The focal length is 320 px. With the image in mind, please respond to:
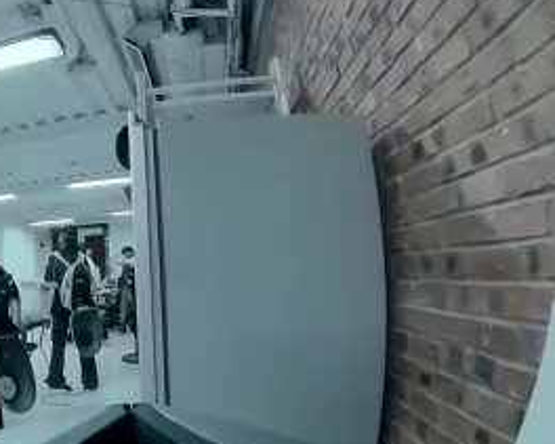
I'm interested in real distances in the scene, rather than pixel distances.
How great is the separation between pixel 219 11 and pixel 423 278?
162.5 centimetres

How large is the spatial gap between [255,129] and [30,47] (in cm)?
163.5

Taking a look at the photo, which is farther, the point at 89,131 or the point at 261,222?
the point at 89,131

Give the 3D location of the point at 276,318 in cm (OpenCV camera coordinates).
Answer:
(0.5, 20.0, 67.4)

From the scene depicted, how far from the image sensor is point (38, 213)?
10.193 feet

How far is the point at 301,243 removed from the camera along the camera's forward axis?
0.710 meters

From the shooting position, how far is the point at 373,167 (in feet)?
2.573

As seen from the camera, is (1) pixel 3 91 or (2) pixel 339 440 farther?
(1) pixel 3 91

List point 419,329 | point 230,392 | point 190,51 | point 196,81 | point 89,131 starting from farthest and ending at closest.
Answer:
point 89,131, point 196,81, point 190,51, point 419,329, point 230,392

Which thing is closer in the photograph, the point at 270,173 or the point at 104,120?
the point at 270,173

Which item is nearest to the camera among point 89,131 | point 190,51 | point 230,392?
point 230,392

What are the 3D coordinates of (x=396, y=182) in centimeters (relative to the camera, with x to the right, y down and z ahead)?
(28.5, -9.5, 81.5)

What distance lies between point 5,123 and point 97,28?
180.9 cm

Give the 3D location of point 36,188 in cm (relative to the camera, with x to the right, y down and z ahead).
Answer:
(-281.5, -48.6, 307.7)

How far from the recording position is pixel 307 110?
132.7cm

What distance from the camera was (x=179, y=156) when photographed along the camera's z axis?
0.664 metres

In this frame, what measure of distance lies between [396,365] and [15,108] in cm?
356.3

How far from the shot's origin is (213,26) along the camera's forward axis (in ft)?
6.118

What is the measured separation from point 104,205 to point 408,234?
11.326 ft

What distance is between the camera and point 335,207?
0.741 metres

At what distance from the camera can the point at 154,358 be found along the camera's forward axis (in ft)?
1.928

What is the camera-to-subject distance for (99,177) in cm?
333.0

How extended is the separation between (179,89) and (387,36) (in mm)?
843
